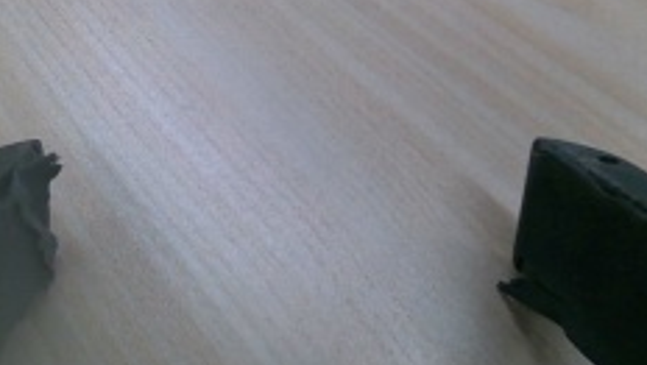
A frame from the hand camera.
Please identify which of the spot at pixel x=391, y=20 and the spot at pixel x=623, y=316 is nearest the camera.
The spot at pixel x=623, y=316, by the look of it.
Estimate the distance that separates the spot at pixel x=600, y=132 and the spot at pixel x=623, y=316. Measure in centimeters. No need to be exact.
Around 6 cm, point to point.
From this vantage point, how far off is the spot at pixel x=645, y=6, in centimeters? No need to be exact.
Around 14 cm.
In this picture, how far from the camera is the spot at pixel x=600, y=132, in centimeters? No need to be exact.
I'd estimate 13 cm.
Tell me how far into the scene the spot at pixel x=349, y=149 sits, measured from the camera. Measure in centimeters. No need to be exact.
Around 12 cm.
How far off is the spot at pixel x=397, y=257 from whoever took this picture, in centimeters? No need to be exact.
That's 11 cm.
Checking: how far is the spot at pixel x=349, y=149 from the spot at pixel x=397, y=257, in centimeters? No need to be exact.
Roughly 2 cm in a straight line.
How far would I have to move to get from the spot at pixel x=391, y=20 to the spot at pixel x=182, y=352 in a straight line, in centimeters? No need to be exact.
The distance is about 8 cm.
